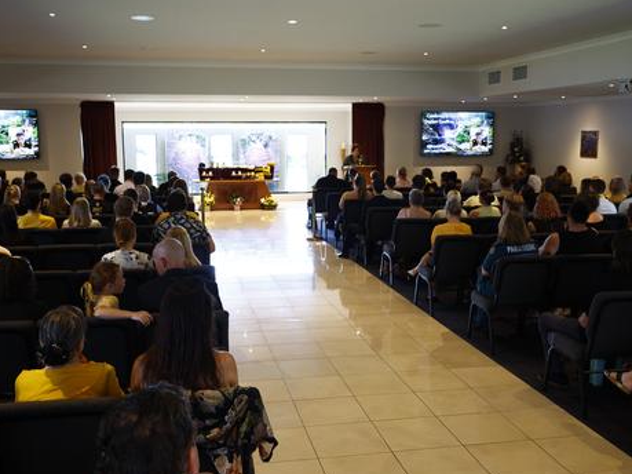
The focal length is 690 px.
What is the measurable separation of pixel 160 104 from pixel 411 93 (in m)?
6.86

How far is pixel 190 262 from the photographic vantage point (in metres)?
5.01

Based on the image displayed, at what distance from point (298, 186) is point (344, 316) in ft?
45.1

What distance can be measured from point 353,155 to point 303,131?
3541 millimetres

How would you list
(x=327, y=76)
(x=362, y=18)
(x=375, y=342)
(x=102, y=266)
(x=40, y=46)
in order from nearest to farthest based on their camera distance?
(x=102, y=266)
(x=375, y=342)
(x=362, y=18)
(x=40, y=46)
(x=327, y=76)

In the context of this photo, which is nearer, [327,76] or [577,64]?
[577,64]

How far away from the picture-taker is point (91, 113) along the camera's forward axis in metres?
16.4

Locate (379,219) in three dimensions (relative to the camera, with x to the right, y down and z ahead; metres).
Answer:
(0.87, -0.24, 9.49)

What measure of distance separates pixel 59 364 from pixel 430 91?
14.2m

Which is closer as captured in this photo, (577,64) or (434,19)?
(434,19)

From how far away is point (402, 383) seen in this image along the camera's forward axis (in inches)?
208

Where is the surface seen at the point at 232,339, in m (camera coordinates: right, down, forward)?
(-0.79, 0.96, 6.46)

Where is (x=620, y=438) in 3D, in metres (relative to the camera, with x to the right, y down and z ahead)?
(1.89, 1.25, 4.31)

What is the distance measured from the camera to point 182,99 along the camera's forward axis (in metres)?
15.8

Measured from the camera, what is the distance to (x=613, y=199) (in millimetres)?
9162

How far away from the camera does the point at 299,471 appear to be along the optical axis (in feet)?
12.7

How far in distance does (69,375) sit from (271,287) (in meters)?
5.94

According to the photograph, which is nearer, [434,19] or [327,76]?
[434,19]

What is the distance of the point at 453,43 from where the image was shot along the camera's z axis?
11559 millimetres

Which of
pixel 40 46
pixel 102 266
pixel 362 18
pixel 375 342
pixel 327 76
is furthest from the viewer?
pixel 327 76

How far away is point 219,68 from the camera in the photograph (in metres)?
14.3

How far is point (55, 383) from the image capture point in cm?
267

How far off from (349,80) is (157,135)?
7.15 meters
